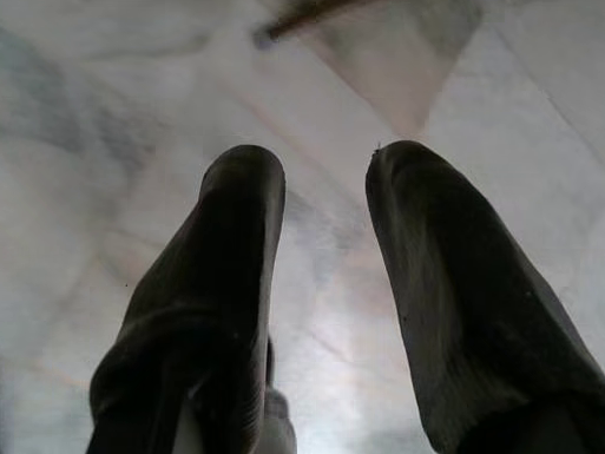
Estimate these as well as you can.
[INFO] the floor at x=80, y=89 camera depth: 654 millimeters.
[INFO] the surface at x=333, y=427 camera depth: 712 millimeters.
[INFO] the surface at x=132, y=142 camera depth: 658 millimeters.
[INFO] the surface at x=484, y=41 camera depth: 778 millimeters.
[INFO] the surface at x=317, y=37 camera depth: 706 millimeters.
[INFO] the surface at x=477, y=24 camera depth: 776 millimeters.
[INFO] which farther the surface at x=499, y=96 vs the surface at x=31, y=413: The surface at x=499, y=96.
[INFO] the floor at x=80, y=89 / the surface at x=31, y=413 distance: 431 millimeters.
